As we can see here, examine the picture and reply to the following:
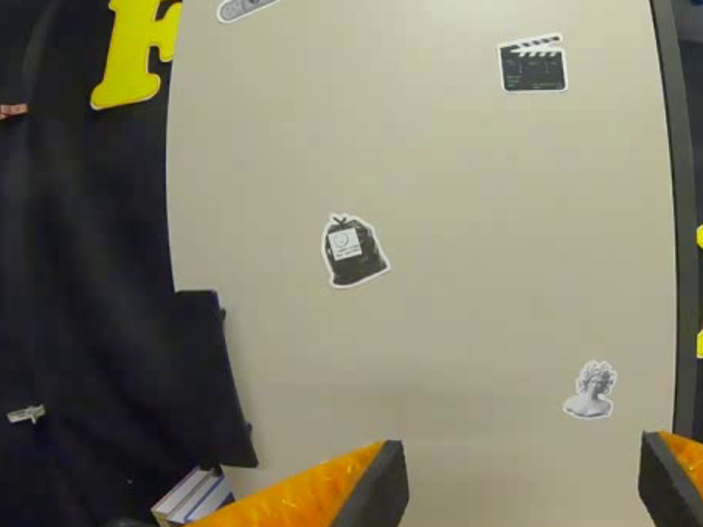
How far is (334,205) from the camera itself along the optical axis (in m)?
0.308

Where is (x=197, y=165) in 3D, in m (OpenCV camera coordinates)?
(-0.105, -0.070, 0.323)

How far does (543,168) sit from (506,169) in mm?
23

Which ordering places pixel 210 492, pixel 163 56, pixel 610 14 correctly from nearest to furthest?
pixel 610 14 < pixel 210 492 < pixel 163 56

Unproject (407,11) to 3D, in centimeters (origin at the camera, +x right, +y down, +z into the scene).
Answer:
(2.5, -18.2, 28.7)

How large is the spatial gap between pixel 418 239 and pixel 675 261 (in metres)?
0.163

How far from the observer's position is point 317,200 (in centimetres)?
31.0

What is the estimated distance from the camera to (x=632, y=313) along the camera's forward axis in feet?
0.916

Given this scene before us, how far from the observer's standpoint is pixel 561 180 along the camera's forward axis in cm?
28.0

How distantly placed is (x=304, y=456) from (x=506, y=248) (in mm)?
213

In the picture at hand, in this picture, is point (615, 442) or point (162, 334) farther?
point (162, 334)

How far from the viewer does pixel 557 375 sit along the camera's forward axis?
29.3 cm

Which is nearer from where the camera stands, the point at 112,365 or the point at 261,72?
the point at 261,72

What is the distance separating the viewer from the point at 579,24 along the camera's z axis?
0.870 feet

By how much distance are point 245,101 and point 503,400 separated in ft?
0.896

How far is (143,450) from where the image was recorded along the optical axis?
97.7cm

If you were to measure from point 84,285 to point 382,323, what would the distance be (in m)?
0.846

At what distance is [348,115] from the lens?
301 mm

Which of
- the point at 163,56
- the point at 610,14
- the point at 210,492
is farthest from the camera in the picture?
the point at 163,56

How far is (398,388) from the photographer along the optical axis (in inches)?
12.36

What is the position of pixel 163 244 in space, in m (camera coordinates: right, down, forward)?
(-0.358, -0.034, 0.915)

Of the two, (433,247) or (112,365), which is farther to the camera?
(112,365)

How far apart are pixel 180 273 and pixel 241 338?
63mm
